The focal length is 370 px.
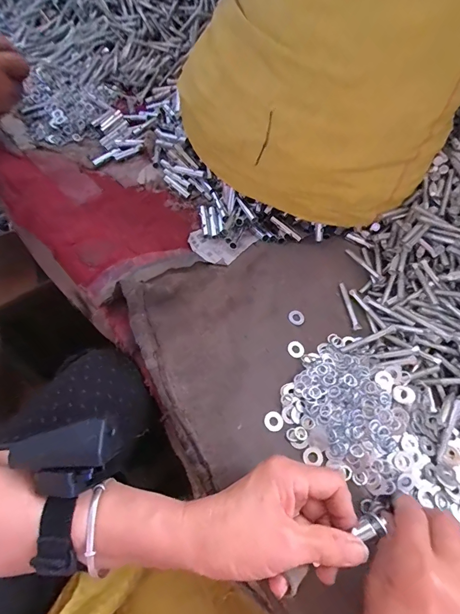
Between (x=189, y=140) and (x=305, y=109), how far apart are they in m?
0.186

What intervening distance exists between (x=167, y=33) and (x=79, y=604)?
806mm

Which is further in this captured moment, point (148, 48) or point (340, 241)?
point (148, 48)

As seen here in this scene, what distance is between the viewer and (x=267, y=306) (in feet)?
1.272

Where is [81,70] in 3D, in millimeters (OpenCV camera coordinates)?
(-242, -385, 599)

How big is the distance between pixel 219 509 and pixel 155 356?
15.3 cm

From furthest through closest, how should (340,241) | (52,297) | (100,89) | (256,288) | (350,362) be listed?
(100,89) > (52,297) > (340,241) > (256,288) > (350,362)

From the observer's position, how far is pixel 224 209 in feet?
1.517

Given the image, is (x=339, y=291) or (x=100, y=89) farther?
(x=100, y=89)

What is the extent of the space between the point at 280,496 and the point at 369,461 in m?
0.111

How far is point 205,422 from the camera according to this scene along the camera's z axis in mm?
327

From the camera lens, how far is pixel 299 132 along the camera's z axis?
0.375 metres

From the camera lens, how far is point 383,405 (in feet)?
1.081

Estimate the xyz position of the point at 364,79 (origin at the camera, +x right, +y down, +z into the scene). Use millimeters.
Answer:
(121, -204, 331)

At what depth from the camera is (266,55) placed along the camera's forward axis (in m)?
0.365

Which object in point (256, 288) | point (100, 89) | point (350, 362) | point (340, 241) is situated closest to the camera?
point (350, 362)

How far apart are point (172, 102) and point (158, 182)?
0.178 meters

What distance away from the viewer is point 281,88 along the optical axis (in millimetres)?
364

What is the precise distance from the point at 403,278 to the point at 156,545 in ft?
1.136

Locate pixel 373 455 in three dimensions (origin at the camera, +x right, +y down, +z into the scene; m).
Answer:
(0.123, 0.127, 0.315)

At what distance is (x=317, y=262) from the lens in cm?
42.9

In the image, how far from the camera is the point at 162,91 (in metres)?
0.597

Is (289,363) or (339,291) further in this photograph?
(339,291)
